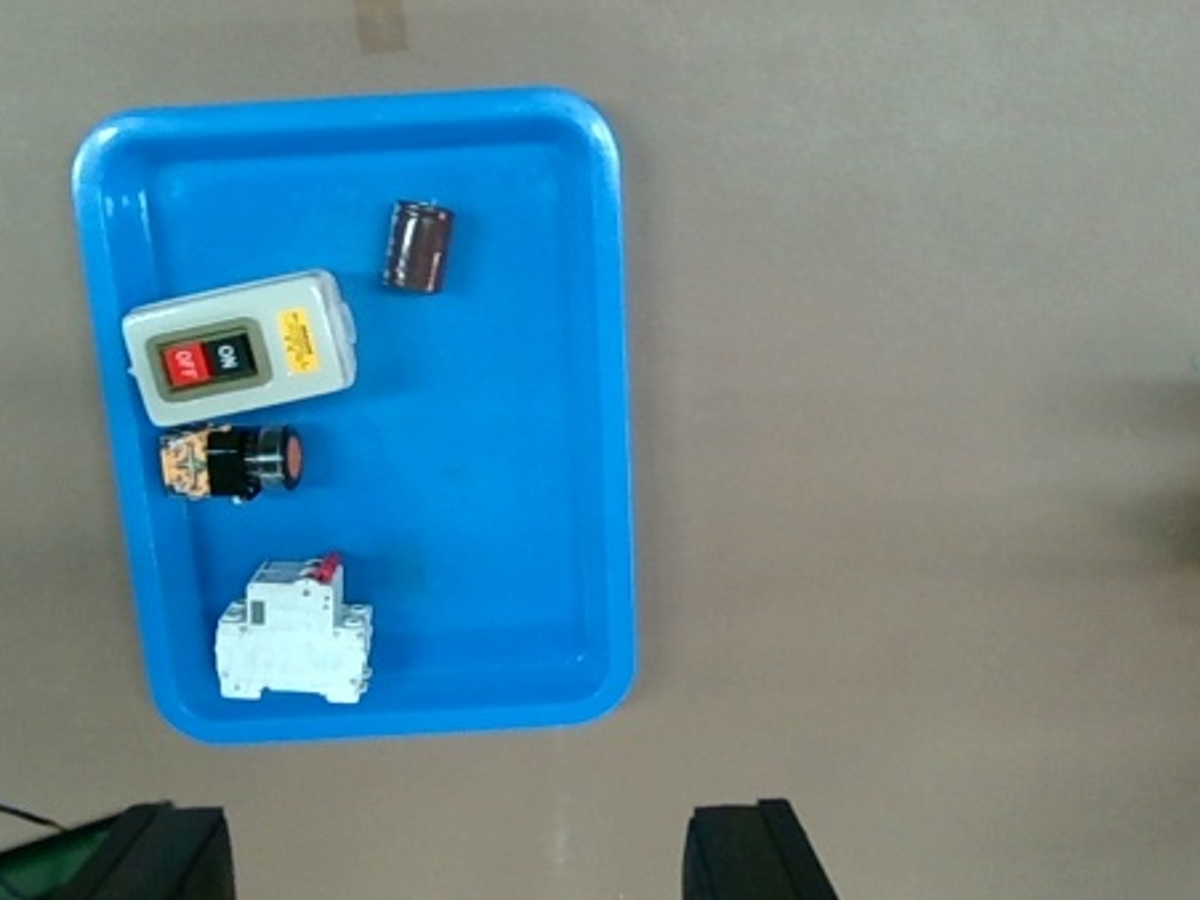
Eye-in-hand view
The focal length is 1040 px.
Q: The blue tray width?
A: about 26.2 cm
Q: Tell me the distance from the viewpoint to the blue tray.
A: about 56.1 cm
